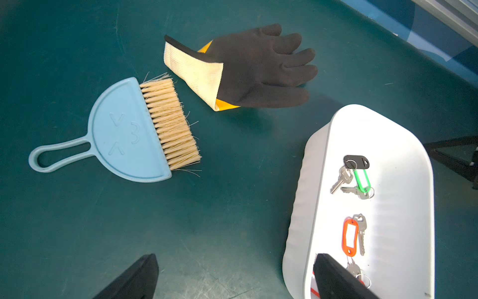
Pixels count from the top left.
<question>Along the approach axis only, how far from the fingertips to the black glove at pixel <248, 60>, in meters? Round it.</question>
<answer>0.19m forward.</answer>
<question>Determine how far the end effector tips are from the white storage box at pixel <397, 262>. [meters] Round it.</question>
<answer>The gap is 0.24m.</answer>
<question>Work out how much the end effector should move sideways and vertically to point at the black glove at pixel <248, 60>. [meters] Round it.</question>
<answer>Translate 0.02m to the right and 0.10m up.</answer>
